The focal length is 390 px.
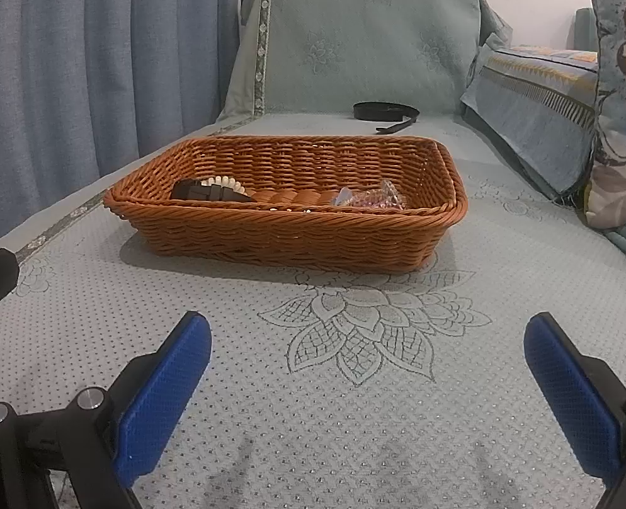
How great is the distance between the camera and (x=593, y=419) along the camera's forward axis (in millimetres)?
59

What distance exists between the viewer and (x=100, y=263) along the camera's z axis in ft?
1.05

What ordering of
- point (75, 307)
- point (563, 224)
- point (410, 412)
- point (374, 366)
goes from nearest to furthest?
point (410, 412) < point (374, 366) < point (75, 307) < point (563, 224)

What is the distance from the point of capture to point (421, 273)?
0.29 metres

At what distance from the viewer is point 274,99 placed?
3.728 feet

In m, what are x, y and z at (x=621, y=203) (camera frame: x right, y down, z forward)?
(0.335, -0.047, 0.323)

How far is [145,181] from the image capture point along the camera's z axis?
0.34 m

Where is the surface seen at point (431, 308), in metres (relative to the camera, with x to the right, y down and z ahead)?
(0.079, 0.038, 0.253)

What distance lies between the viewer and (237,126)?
36.88 inches

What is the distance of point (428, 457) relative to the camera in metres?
0.15

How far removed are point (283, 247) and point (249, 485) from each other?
175 mm

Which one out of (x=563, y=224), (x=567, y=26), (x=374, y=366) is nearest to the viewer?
(x=374, y=366)

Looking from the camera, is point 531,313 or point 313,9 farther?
point 313,9

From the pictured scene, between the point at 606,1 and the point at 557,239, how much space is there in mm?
287

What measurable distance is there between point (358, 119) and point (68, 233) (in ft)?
2.67

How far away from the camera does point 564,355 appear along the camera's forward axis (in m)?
0.08

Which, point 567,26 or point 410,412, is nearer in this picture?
point 410,412

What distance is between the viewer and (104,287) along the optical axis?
11.24 inches

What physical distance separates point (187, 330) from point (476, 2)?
1.30 metres

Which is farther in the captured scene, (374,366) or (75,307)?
(75,307)

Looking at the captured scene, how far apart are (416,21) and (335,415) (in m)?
1.17

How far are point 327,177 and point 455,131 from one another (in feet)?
1.85

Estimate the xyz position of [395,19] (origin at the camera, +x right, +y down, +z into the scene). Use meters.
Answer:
(0.234, -0.712, 1.003)
